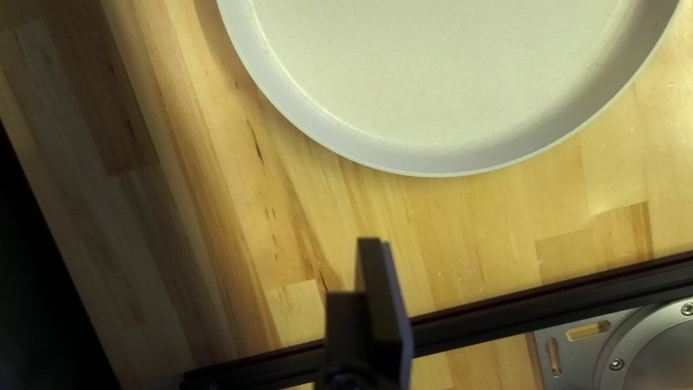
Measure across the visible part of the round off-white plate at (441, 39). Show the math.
Real size ≈ 22.3 cm
Edges: (236, 49), (653, 49)
Size in pixels = 653 - 236 = 417 px
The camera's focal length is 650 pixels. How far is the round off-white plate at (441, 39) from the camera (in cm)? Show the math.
Depth = focal length × real size / size in pixels = 650 × 22.3 / 417 = 34.8 cm
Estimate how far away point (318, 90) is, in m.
0.371
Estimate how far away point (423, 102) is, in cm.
37.3
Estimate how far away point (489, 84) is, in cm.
36.8
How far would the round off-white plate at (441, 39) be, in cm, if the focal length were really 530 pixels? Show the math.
Depth = focal length × real size / size in pixels = 530 × 22.3 / 417 = 28.3 cm
